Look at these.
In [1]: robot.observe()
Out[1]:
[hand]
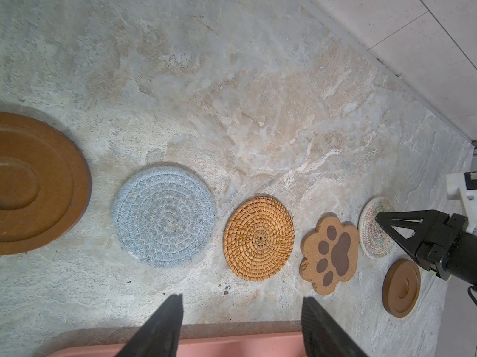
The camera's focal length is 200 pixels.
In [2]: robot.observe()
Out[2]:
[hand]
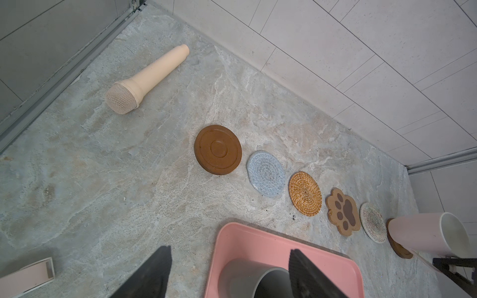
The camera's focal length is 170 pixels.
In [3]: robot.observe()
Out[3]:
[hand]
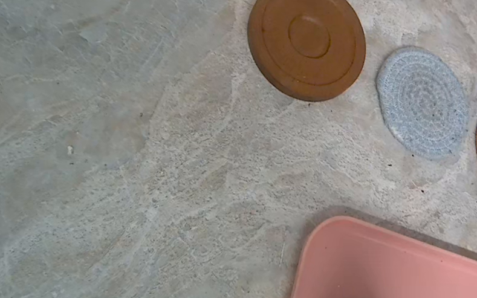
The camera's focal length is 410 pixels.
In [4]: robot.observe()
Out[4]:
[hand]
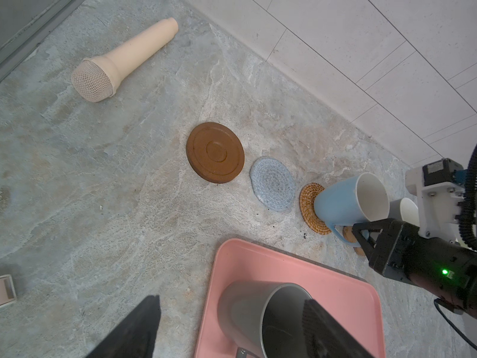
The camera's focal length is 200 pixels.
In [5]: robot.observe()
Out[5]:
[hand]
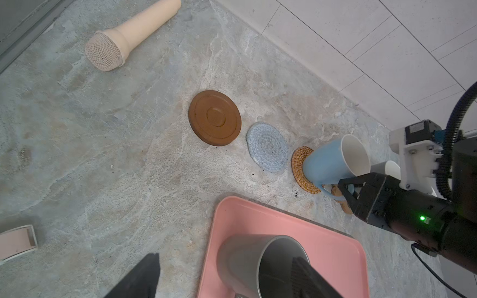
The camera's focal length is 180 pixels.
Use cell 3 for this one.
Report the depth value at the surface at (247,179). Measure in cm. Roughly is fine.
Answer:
The depth is 32cm.
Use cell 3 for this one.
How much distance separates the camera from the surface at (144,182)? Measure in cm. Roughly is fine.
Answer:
Maybe 30cm.
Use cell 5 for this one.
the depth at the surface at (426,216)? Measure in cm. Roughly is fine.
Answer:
Depth: 23cm.
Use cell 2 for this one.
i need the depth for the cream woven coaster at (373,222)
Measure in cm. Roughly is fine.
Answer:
About 49cm from the camera.
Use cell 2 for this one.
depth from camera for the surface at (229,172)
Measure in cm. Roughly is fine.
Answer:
Roughly 35cm from the viewpoint.
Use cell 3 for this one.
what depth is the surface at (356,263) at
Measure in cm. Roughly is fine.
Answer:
The depth is 32cm.
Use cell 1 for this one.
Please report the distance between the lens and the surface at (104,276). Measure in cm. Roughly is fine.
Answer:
The camera is 20cm from the surface at (104,276).
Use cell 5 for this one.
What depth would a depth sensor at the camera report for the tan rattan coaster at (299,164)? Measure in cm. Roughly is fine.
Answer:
Looks like 43cm.
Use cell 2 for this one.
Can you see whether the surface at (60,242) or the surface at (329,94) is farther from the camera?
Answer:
I think the surface at (329,94).
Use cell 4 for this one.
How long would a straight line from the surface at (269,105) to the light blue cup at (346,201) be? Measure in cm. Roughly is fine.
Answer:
approx 26cm
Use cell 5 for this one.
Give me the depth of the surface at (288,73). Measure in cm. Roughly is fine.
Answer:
Its depth is about 53cm.
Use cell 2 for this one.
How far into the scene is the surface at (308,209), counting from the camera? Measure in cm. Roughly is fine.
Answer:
41cm from the camera.
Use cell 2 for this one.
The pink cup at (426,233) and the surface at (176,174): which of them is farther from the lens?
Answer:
I'd go with the pink cup at (426,233).
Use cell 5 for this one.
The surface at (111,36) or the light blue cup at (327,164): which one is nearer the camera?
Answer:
The surface at (111,36), it seems.
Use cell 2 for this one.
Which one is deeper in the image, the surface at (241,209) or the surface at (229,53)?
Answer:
The surface at (229,53).
